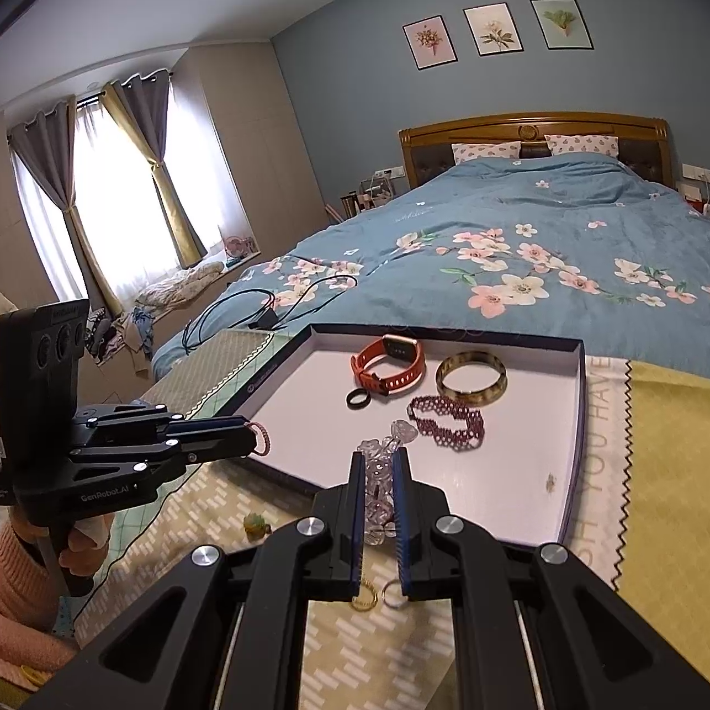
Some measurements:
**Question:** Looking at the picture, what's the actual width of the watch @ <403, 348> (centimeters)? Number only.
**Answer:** 6.7

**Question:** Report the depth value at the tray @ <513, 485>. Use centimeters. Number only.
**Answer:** 20.1

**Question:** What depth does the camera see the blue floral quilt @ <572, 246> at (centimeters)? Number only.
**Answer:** 68.6

